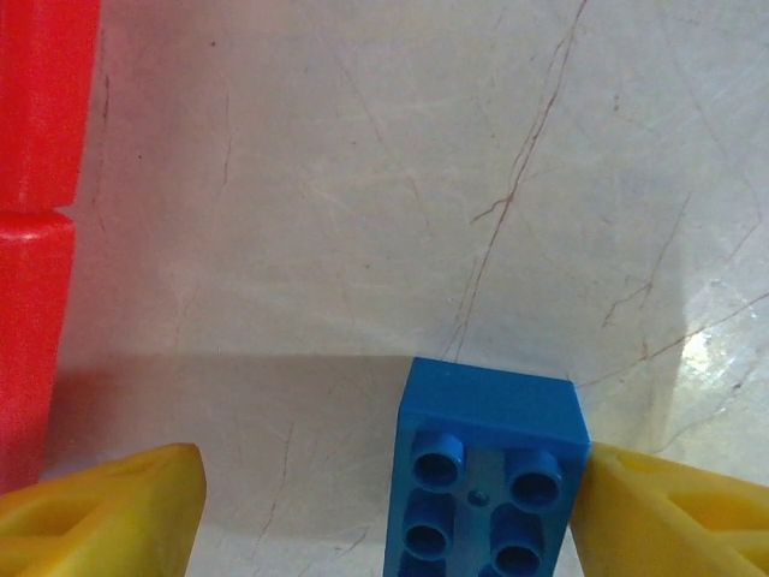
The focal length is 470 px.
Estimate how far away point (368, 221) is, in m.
0.090
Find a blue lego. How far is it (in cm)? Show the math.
Pixel: (493, 444)
Edges: (393, 466), (578, 483)
Apparent size = sqrt((578 - 393)^2 + (483 - 466)^2) = 186 px
True size: about 3.1 cm
Depth = focal length * true size / apparent size = 470 * 3.1 / 186 = 7.8 cm
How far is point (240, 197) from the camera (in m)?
0.094
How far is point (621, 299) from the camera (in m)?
0.085
